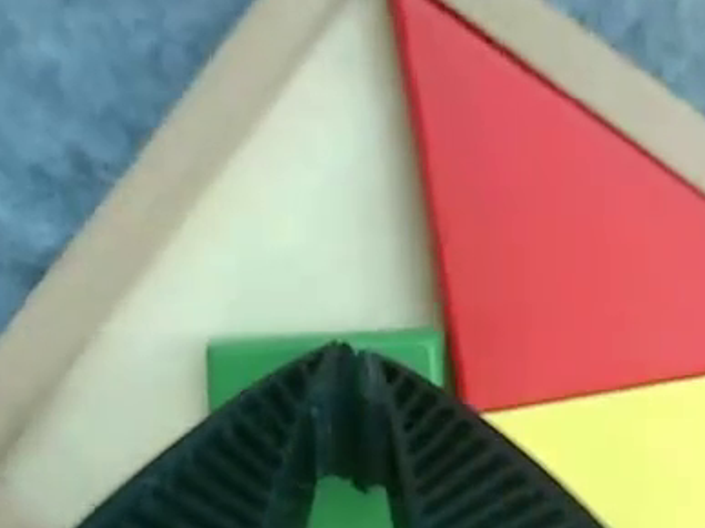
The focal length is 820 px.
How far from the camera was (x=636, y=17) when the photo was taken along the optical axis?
13.4 cm

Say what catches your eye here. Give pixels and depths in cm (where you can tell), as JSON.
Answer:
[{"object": "yellow triangle", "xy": [678, 461], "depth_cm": 12.8}, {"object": "square wooden tray", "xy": [170, 168], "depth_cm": 12.9}, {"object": "green square", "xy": [261, 365]}, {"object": "big red triangle", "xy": [578, 224], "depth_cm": 12.7}]

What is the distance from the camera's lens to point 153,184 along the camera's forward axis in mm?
129

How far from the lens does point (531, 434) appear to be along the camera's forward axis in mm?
128

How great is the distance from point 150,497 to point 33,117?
76 mm

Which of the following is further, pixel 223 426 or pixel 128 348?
pixel 128 348

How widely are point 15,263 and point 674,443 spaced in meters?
0.112

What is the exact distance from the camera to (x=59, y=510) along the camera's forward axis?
5.26 inches

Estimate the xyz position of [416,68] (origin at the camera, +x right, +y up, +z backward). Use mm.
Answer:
(10, 31, -128)

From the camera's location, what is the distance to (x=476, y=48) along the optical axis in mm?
127

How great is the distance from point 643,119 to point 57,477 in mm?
108

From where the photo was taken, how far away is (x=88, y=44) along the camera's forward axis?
0.460 feet

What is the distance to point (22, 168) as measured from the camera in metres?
0.142

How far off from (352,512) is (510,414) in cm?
2.8

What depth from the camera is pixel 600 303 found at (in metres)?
0.127

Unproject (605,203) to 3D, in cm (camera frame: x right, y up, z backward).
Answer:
(4.0, 1.0, -12.7)

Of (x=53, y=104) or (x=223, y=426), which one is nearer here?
(x=223, y=426)
